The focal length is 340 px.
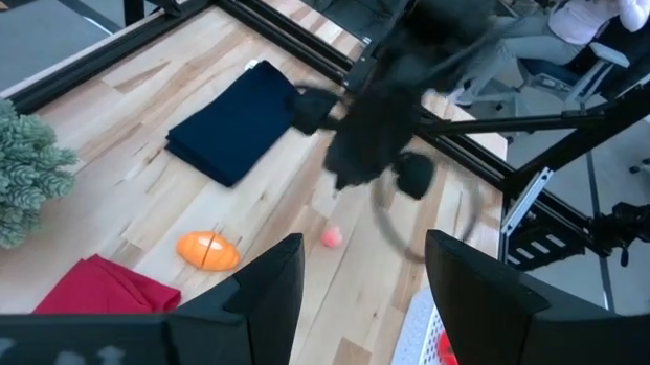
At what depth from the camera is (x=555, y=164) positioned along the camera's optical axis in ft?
2.11

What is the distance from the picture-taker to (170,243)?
1.389ft

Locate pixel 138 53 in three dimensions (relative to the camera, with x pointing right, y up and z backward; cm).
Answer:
(-30.3, 20.9, -55.6)

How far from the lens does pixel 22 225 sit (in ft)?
1.03

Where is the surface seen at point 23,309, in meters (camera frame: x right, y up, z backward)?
(-0.299, -0.126, -0.338)

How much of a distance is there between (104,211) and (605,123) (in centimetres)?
75.7

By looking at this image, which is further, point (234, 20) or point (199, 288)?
point (234, 20)

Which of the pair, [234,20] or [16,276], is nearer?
[16,276]

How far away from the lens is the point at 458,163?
0.73 metres

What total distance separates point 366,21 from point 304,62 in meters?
1.98

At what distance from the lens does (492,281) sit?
0.07 m

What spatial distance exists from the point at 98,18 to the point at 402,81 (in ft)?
6.48

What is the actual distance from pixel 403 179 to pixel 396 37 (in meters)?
0.17

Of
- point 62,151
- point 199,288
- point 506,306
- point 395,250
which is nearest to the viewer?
point 506,306

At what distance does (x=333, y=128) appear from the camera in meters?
0.39

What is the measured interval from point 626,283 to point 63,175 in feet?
9.98

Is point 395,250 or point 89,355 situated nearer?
point 89,355

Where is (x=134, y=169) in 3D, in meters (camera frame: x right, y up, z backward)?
(-0.254, 0.017, -0.454)

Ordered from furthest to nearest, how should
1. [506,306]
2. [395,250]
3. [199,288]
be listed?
[395,250] > [199,288] > [506,306]

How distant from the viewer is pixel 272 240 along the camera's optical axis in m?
0.48

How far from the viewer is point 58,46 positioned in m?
1.51

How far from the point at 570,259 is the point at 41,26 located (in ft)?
10.29

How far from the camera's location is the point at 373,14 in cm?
253.4
